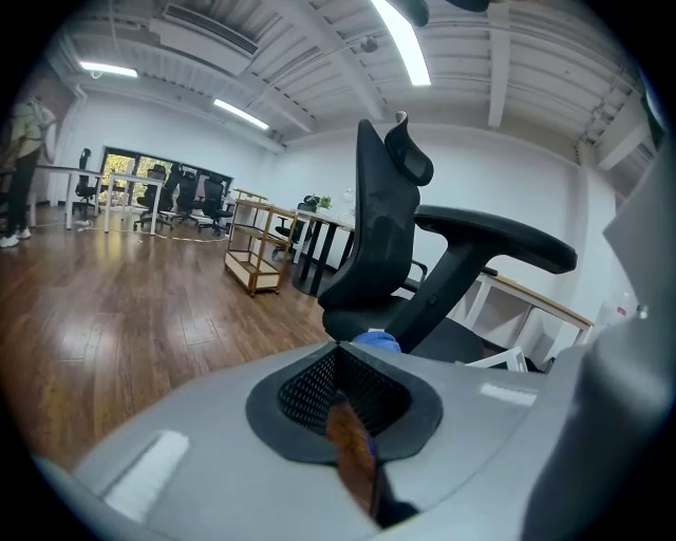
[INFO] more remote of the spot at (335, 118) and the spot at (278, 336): spot at (335, 118)
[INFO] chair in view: Yes.
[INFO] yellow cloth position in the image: Not in view.
